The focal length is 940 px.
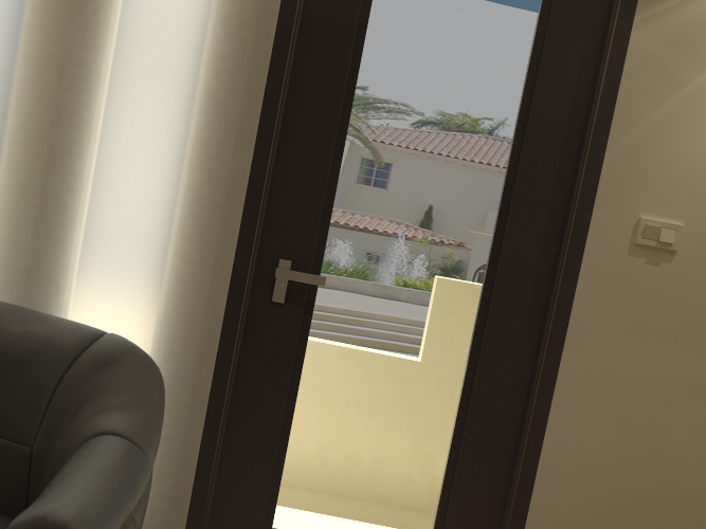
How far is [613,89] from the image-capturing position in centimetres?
278

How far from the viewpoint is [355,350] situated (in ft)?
9.41

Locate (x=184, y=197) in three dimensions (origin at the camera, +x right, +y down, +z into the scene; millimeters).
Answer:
(-497, -198, 2749)

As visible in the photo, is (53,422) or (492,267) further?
(492,267)

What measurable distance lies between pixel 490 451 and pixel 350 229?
0.79 m

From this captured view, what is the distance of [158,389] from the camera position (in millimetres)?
2524

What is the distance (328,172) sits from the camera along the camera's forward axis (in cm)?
280

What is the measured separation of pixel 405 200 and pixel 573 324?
62 cm

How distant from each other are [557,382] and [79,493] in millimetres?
1489

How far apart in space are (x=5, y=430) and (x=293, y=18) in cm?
140

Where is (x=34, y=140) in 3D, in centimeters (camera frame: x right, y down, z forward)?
(-94, -37, 273)

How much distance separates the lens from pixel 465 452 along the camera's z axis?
2863 mm

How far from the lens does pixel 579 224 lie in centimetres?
280

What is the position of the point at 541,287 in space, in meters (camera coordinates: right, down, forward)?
(0.56, 0.07, 2.84)

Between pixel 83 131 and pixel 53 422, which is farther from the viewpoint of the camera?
pixel 83 131

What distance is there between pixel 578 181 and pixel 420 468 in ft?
3.23

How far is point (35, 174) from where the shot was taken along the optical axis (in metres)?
2.73

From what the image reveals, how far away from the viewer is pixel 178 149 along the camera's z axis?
2739 mm

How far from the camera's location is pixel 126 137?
2733 millimetres

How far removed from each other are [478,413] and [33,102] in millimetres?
1619
